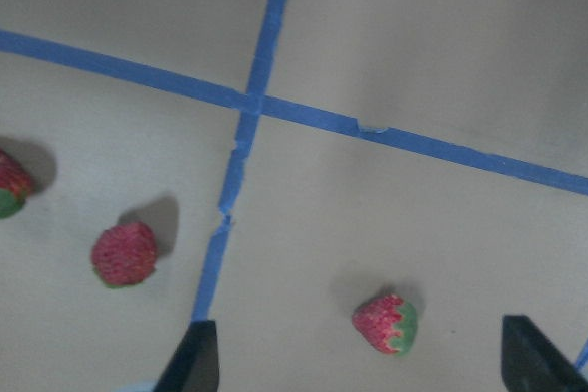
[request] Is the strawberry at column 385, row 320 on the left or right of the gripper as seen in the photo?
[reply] Right.
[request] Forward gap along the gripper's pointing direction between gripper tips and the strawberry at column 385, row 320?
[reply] 8.6 centimetres.
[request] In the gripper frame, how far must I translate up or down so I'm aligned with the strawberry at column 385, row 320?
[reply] 3.7 centimetres down.
